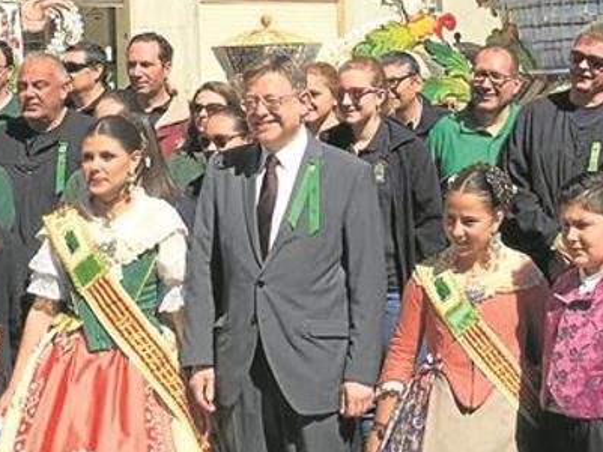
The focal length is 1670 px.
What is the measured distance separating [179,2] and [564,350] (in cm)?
1849

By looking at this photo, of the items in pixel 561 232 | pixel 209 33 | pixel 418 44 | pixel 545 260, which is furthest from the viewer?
pixel 209 33

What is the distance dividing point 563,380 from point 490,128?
2.05 metres

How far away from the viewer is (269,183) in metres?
5.27

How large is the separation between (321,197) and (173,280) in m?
0.53

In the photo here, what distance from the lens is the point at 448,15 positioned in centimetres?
1083

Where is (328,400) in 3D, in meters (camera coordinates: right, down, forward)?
(0.08, 0.54, 5.12)

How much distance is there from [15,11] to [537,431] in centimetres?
1323

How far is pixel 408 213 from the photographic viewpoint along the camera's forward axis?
5965 mm

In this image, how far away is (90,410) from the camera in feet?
16.6

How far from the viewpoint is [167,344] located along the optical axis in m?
5.18

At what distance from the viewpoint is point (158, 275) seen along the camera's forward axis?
5272 mm

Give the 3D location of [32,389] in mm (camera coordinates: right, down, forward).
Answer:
(-823, 502, 5140)

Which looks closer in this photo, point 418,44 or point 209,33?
point 418,44

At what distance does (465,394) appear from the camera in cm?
494

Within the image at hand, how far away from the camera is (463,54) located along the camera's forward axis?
9662mm

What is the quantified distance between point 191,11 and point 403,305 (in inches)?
706

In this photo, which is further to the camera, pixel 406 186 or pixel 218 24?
pixel 218 24

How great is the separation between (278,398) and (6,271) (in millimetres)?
987

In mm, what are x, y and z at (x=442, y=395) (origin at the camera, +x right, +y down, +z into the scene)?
(424, 510, 4983)

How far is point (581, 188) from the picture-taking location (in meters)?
4.61

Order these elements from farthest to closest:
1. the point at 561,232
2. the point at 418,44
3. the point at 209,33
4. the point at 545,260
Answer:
the point at 209,33 → the point at 418,44 → the point at 545,260 → the point at 561,232

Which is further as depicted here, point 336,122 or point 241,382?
point 336,122
